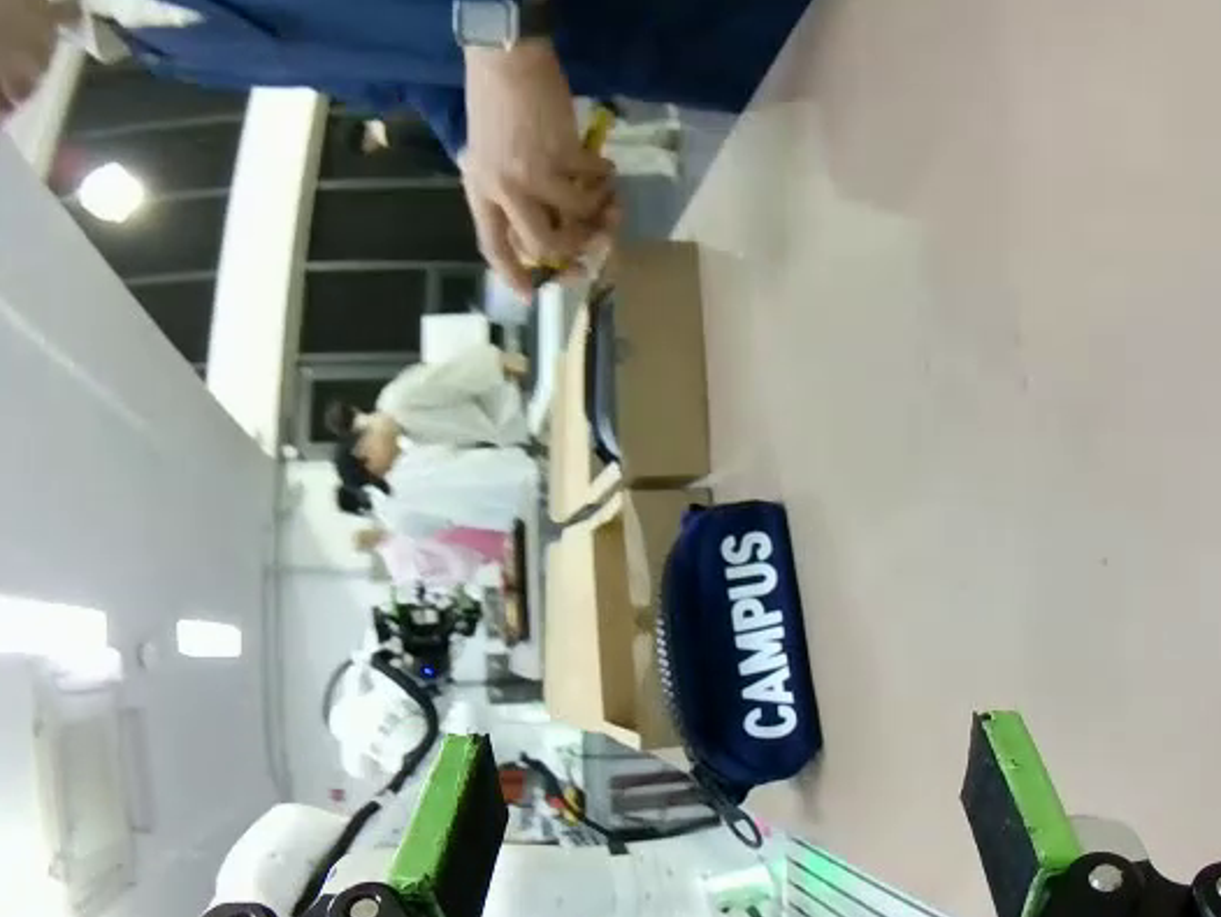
In reality, the navy pouch at (730, 625) is 10.5 centimetres wide.
Measured from the camera, the navy pouch at (730, 625) is 60.5 centimetres away.
A ruler laid along the navy pouch at (730, 625) would read about 20.1 centimetres.
